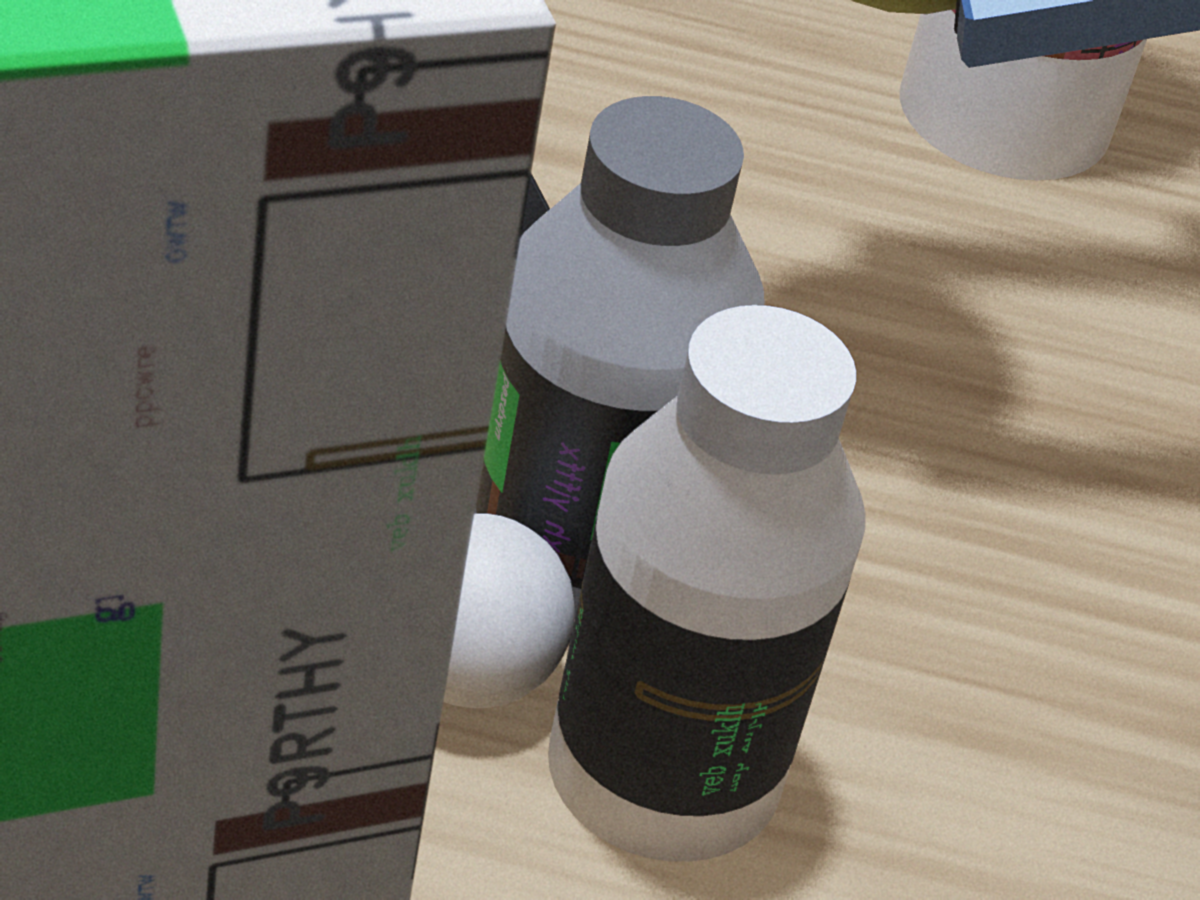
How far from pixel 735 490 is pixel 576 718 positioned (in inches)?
2.91

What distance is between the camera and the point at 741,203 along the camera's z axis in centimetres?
67.5

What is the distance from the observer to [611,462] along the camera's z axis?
0.485 m

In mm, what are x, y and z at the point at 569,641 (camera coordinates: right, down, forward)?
(-6, 39, 534)

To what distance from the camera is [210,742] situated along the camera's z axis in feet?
0.936

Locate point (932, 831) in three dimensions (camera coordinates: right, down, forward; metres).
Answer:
(0.069, 0.079, 0.536)

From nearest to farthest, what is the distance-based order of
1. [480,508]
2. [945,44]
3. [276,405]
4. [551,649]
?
[276,405] < [551,649] < [480,508] < [945,44]

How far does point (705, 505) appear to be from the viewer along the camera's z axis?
0.463m

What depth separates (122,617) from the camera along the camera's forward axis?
0.266 meters

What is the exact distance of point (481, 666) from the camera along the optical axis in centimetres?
51.7

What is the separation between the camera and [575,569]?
1.791 feet

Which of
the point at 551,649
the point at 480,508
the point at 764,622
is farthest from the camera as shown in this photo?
the point at 480,508

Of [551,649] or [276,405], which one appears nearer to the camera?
[276,405]

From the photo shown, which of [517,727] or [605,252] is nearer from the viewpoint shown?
[605,252]

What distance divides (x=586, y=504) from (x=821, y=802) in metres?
0.079

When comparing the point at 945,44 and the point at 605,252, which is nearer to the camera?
the point at 605,252

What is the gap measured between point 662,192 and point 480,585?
8.7 centimetres

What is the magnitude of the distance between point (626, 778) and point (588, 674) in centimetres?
2.3

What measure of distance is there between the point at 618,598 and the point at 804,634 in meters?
0.035

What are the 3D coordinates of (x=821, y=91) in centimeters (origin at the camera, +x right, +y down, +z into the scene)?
(6.1, -9.9, 71.6)

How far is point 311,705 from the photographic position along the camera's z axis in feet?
0.940

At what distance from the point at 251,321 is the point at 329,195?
0.62 inches

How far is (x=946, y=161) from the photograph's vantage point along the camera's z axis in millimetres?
702
